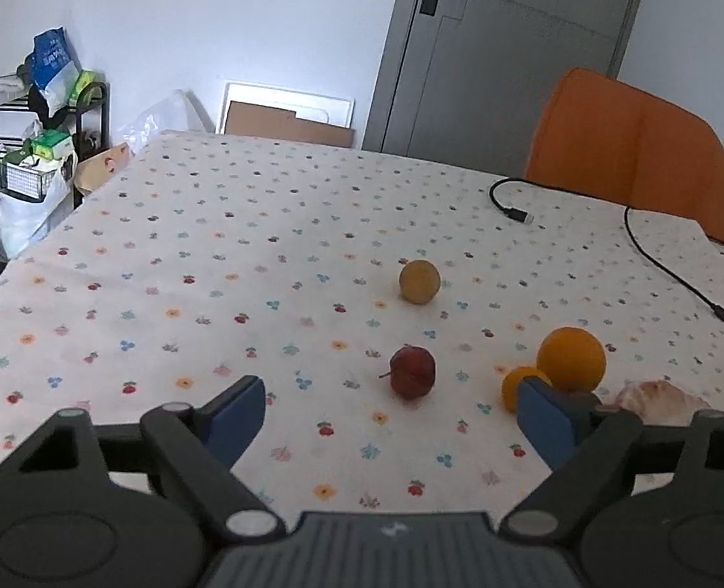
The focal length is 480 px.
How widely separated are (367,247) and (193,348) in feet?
0.487

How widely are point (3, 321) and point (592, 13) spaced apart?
6.017 ft

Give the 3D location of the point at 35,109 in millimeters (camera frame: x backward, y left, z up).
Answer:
(-1311, 1166, 622)

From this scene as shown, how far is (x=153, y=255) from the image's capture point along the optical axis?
27.2 cm

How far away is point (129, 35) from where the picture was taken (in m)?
1.373

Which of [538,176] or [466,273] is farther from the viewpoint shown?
[538,176]

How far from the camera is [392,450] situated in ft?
0.635

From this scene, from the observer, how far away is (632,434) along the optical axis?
0.081m

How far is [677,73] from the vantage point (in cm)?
114.7

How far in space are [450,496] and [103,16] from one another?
1.833m

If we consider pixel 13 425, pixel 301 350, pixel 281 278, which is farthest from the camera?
pixel 281 278

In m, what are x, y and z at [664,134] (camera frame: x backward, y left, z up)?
(-0.691, -0.532, 0.278)

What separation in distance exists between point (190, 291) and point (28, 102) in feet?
5.482

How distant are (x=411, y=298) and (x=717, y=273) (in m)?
0.403

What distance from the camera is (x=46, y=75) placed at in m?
1.221

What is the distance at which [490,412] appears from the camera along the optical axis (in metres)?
0.220

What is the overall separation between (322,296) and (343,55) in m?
1.444

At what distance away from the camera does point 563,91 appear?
639mm

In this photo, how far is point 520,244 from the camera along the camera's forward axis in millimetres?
378

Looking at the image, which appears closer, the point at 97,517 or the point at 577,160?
the point at 97,517

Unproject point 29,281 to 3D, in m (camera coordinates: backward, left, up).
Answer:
(-0.225, 0.189, 0.004)

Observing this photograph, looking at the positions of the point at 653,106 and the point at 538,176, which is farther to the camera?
the point at 653,106

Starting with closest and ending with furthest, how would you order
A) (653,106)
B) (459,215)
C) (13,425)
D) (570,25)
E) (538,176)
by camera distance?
(13,425) < (459,215) < (538,176) < (653,106) < (570,25)
